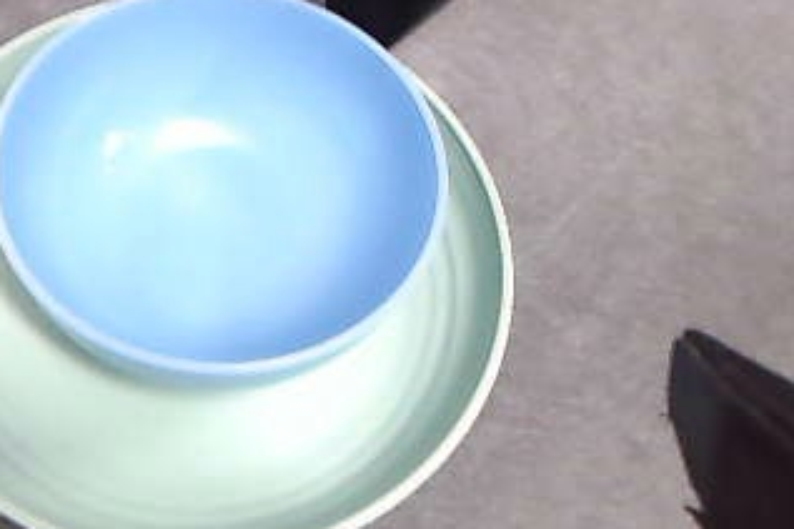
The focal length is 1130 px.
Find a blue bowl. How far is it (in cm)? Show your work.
Position in the image: (214, 174)
Opposite edges: (64, 330), (360, 34)
Apparent size = √((360 - 64)² + (330 - 34)²) = 419 px
True size ≈ 13.0 cm
Distance from the camera = focal length × true size / apparent size = 1130 × 13.0 / 419 = 35.1 cm
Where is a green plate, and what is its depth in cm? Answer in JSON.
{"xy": [189, 485], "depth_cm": 30.7}
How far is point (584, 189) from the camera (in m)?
0.414
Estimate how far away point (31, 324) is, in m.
0.329
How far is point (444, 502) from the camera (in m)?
0.340
